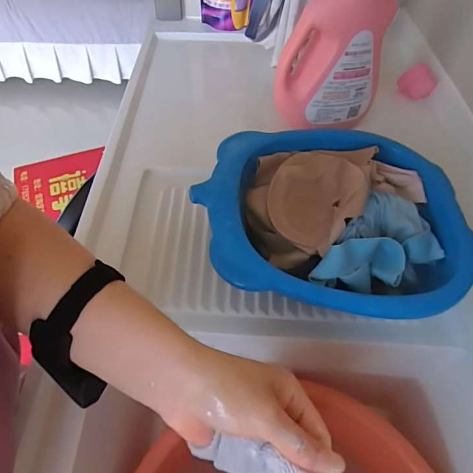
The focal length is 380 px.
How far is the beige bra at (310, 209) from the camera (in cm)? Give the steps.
Edge pixels: (244, 203), (365, 203)
Real size ≈ 14.9 cm
Apparent size = 365 − 244 = 121 px
Depth = focal length × real size ÷ apparent size = 380 × 14.9 ÷ 121 = 46.8 cm
